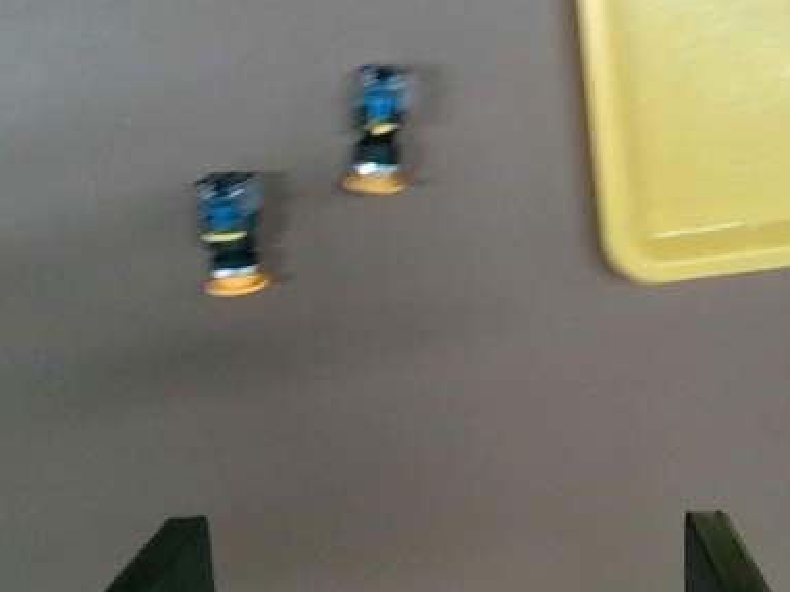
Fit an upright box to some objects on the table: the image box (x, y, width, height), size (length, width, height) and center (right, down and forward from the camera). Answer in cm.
1. small blue figurine: [195, 172, 75, 125]; [7.9, 3.6, 3.7]; [-10.5, -4.3, 55.1] cm

